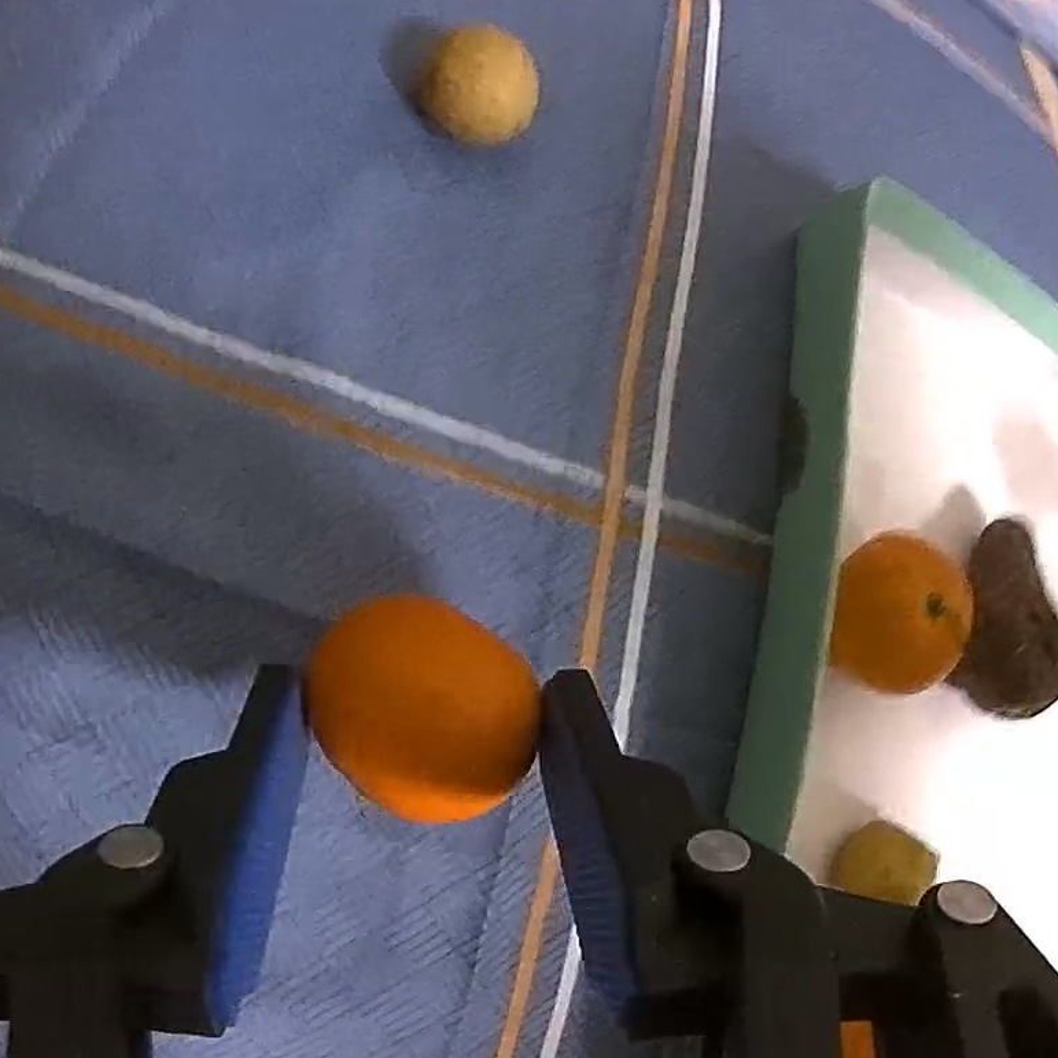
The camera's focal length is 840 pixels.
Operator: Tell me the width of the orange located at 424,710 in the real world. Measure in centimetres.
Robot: 3.4
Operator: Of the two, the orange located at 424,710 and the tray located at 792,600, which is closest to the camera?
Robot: orange
